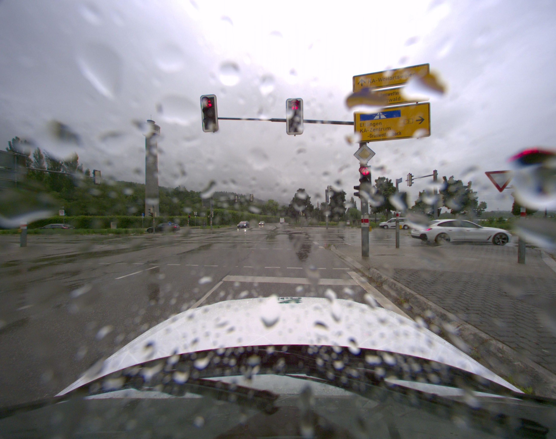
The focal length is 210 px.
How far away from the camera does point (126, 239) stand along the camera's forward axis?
26156mm

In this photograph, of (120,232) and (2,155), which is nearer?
(2,155)

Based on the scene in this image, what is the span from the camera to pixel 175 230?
26.6 metres

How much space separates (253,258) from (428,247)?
352 inches

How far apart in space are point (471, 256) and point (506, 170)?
10.5ft

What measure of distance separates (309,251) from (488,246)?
8504 mm

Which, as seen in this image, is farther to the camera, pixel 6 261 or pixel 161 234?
pixel 161 234

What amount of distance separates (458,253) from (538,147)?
4213 mm

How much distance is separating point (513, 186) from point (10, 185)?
60584 millimetres

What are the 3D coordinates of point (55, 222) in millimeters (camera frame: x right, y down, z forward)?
(-43558, 724, 40026)

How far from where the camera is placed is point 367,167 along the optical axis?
8.04m

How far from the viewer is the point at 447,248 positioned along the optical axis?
9964mm

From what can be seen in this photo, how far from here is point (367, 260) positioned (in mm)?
7305

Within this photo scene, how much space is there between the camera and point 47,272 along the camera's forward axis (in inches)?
253

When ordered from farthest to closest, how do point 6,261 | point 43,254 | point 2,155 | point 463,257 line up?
1. point 2,155
2. point 43,254
3. point 6,261
4. point 463,257

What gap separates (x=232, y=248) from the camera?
36.5 ft

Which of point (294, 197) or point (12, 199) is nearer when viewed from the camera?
point (12, 199)

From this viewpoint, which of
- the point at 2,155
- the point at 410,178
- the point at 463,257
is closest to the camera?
the point at 463,257

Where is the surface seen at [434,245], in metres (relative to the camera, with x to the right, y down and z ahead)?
(8.51, 1.48, 11.59)

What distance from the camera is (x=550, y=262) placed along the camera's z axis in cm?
694

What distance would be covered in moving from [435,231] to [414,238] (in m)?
1.12

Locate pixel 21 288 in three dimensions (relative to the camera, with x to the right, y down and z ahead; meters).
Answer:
(-16.79, 4.47, 13.43)

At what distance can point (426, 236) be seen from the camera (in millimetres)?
11906
